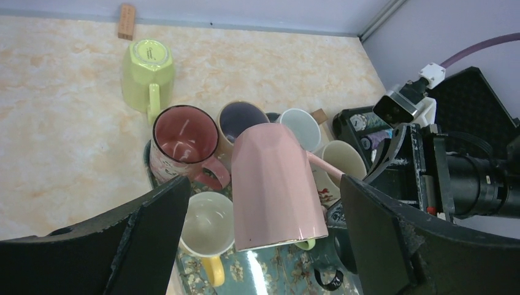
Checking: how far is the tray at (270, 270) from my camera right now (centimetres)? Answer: 44.6 cm
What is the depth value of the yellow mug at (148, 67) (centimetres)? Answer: 38.4 cm
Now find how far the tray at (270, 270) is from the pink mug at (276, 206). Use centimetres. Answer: 28.3 cm
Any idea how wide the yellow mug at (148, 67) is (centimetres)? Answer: 8.1 cm
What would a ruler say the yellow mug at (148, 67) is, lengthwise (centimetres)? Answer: 12.5 cm
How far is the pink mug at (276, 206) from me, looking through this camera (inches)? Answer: 8.4 in
